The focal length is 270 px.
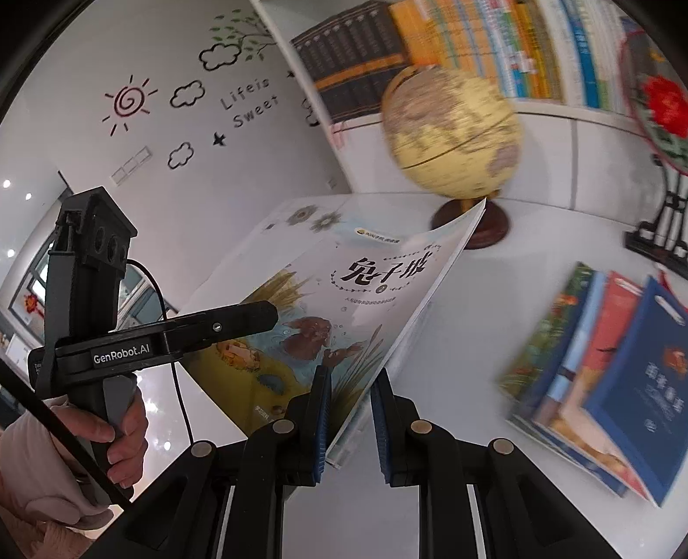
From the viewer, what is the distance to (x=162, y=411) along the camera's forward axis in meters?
0.383

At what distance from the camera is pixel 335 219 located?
60.4 cm

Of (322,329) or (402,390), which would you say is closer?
(322,329)

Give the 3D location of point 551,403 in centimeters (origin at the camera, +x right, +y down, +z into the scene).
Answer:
(18.7, 10.6, 16.8)

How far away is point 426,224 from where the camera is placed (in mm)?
462

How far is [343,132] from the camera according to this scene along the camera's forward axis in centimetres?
52.8

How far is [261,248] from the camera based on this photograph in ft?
2.146

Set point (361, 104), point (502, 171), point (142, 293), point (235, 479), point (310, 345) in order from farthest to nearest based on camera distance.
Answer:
point (142, 293)
point (361, 104)
point (502, 171)
point (310, 345)
point (235, 479)

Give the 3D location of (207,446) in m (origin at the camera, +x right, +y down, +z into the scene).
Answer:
(-0.043, 0.051, 0.064)

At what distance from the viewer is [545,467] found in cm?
14.5

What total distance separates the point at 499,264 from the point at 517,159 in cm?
15.0

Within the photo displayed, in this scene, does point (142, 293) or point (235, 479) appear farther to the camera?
point (142, 293)

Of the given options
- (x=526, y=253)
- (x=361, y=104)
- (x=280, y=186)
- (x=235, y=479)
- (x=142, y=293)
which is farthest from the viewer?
(x=280, y=186)

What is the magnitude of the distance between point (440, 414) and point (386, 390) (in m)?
0.183

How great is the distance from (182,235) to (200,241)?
0.419 feet

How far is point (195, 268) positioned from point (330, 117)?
4.190ft

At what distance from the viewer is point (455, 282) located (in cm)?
34.6

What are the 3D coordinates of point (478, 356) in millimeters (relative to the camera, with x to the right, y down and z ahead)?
(148, 81, 261)

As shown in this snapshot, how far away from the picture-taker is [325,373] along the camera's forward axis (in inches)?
4.36

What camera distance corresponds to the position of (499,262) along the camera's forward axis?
1.106ft

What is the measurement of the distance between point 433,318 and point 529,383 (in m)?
0.145

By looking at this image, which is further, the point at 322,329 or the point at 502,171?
the point at 502,171

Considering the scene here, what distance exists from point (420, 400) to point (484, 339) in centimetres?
10.1
